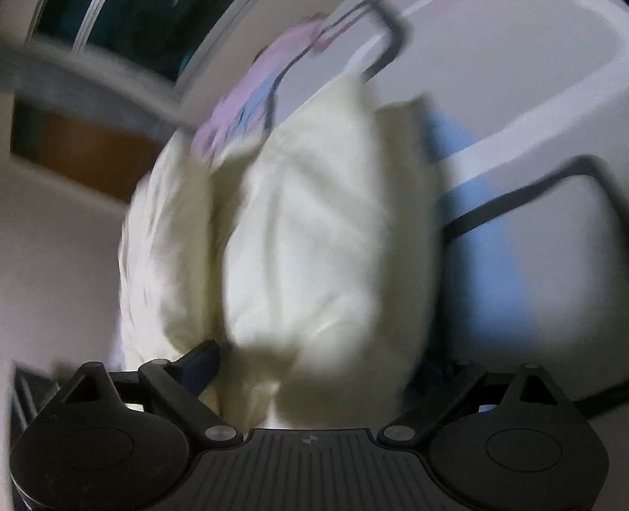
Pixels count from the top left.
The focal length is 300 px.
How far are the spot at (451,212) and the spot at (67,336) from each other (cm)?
274.3 cm
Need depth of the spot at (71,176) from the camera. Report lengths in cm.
204.7 cm
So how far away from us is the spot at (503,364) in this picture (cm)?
10.9 cm
